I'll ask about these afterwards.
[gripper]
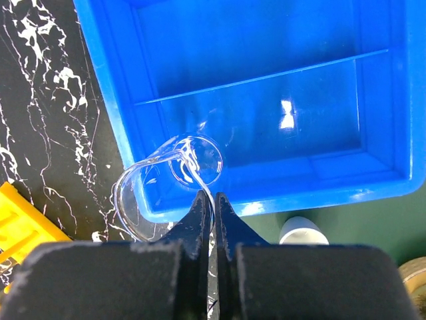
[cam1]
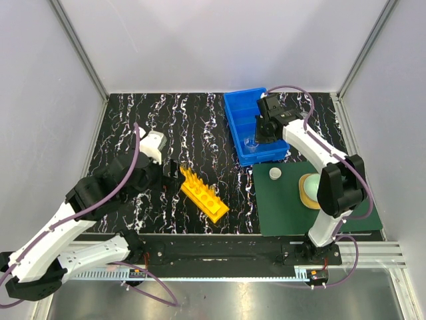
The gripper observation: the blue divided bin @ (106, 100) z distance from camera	17.7 centimetres.
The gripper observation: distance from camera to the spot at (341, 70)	22.4 centimetres.
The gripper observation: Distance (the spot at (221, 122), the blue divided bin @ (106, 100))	11.0 centimetres.
